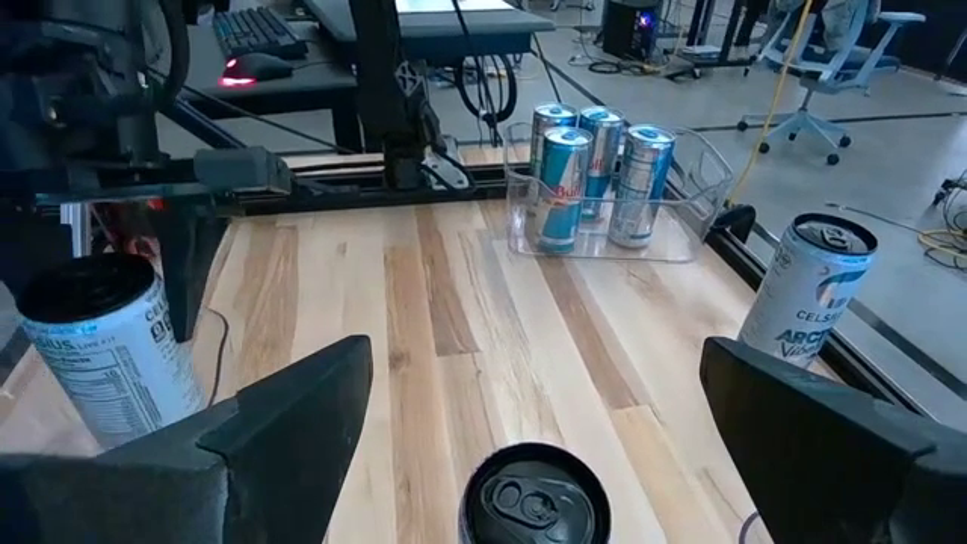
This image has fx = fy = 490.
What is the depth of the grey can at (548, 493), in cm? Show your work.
Actual span ~ 5.2 cm
Edge pixels: (466, 493), (603, 493)
Apparent span = 603 - 466 = 137 px
Distance from the camera = focal length * actual span / apparent span = 490 * 5.2 / 137 = 18.6 cm
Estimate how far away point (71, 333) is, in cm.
22.7
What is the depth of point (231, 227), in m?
0.619
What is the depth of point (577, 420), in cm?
39.9
